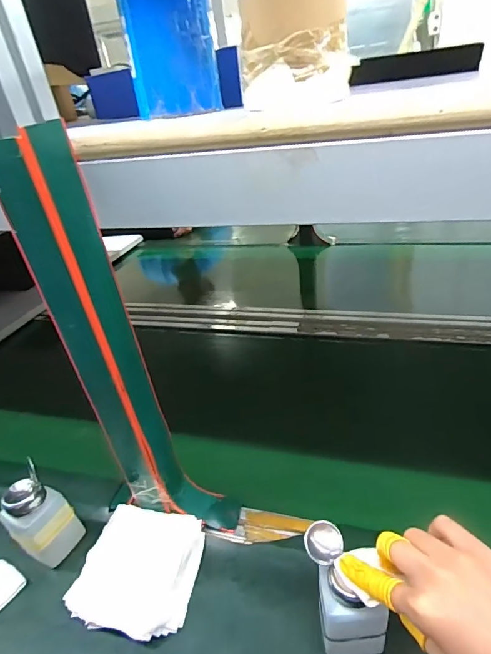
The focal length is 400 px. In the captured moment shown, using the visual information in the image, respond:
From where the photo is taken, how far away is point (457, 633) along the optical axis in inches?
8.60

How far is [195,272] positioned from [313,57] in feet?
5.001

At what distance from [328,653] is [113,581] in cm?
22.0

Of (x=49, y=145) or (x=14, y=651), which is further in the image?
(x=14, y=651)

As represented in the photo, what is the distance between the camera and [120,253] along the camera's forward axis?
137.6 cm

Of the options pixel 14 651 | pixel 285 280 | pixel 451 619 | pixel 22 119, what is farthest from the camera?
pixel 285 280

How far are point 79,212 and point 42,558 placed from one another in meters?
0.385

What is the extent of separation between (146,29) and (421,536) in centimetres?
49.2

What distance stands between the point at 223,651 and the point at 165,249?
1.319 m

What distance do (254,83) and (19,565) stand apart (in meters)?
0.546

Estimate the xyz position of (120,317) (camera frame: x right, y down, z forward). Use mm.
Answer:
(-111, -8, 364)

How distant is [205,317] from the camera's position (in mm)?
889

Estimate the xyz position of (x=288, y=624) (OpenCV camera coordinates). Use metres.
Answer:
(0.042, 0.287, 0.369)

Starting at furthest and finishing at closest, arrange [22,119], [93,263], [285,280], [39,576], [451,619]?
[285,280], [39,576], [93,263], [22,119], [451,619]

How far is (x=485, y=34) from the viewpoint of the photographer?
2045 millimetres

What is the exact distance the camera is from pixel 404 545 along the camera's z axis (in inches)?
10.60

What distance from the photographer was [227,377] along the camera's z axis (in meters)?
0.787

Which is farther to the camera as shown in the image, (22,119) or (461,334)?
(461,334)

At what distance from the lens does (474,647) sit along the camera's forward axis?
0.213 meters

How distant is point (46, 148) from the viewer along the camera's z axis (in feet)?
0.946

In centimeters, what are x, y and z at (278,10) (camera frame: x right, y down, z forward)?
(2.4, -22.5, 30.1)

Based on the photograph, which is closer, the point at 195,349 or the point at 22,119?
the point at 22,119

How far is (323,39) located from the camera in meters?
0.306
